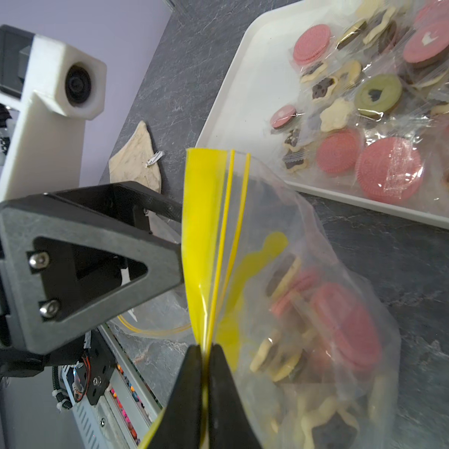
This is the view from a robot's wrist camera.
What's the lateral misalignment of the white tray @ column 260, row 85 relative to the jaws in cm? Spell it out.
right: eight centimetres
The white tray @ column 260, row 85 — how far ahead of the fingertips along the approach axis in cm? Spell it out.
thirty-three centimetres
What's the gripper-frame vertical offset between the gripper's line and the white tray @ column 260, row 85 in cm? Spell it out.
up: nine centimetres
